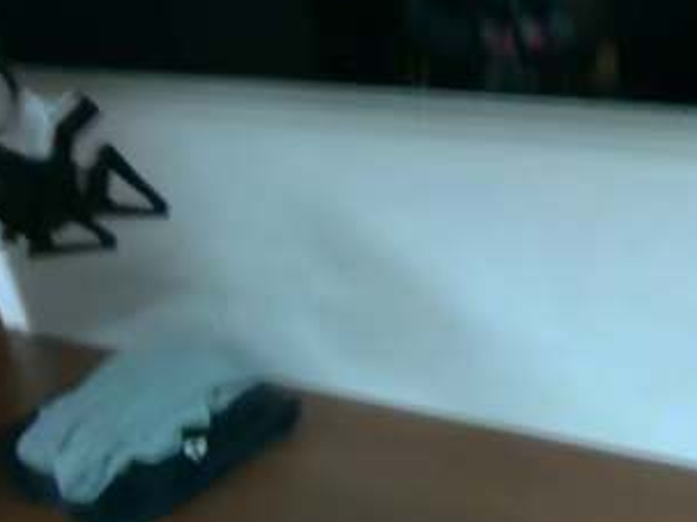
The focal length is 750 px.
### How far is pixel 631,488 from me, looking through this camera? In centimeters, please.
About 76.7 cm

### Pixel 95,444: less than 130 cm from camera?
Yes

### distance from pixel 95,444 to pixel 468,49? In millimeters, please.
About 575 mm

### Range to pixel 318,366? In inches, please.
About 39.5 in

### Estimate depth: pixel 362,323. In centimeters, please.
About 93.6 cm

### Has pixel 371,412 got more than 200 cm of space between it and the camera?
No

